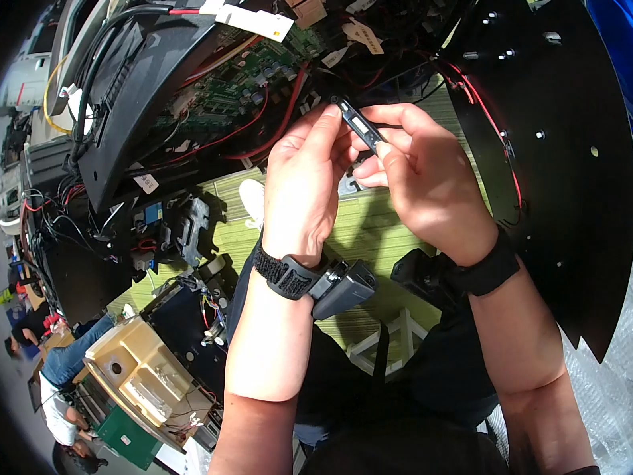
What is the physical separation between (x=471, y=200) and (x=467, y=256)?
3.7cm

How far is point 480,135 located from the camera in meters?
0.26

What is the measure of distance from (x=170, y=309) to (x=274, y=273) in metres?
0.64

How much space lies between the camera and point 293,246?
0.596 ft

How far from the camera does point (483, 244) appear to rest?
13.2 centimetres

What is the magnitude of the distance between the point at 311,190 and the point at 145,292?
1.42m

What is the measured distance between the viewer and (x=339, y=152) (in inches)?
9.23

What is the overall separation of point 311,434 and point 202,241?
731mm

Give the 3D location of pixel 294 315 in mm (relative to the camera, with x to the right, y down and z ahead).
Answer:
(-20, 67, 205)

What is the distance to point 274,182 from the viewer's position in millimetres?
179

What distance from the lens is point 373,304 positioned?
2.537ft

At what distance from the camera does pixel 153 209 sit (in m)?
0.60

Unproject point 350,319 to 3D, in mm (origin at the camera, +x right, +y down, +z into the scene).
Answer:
(112, 284, 813)

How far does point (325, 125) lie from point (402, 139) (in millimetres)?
65

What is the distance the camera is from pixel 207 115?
0.18m

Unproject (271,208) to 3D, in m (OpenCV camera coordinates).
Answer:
(-0.034, -0.022, 0.180)

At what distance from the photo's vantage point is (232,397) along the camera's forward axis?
0.22 metres
